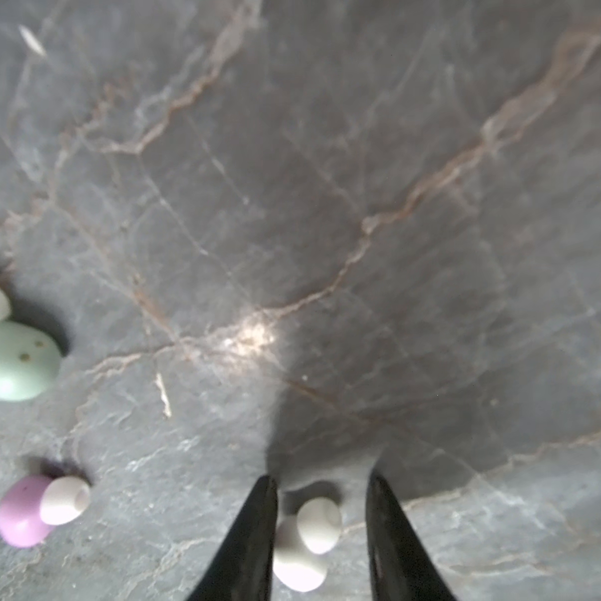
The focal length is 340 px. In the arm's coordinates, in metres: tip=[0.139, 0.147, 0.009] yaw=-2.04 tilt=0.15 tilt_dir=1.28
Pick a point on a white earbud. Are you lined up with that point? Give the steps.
White earbud: at (309, 542)
Spot straight below the gripper: (320, 483)
Offset right in the image ≈ -0.001 m
Offset up in the image ≈ -0.011 m
Image right, in the arm's axes = (cos(yaw), sin(yaw)) = (cos(-2.04), sin(-2.04)) = (-0.452, -0.892)
Image up, in the arm's axes = (-sin(yaw), cos(yaw)) = (0.892, -0.452)
Move = offset right · image right + offset up · image up = -0.001 · (-0.452, -0.892) + (-0.011) · (0.892, -0.452) = (-0.009, 0.006) m
New position = tip + move = (0.139, 0.147) + (-0.009, 0.006) = (0.130, 0.153) m
Distance to move = √((-0.009)² + 0.006²) = 0.011 m
Lined up (within 0.02 m)? 0.011 < 0.02, so yes
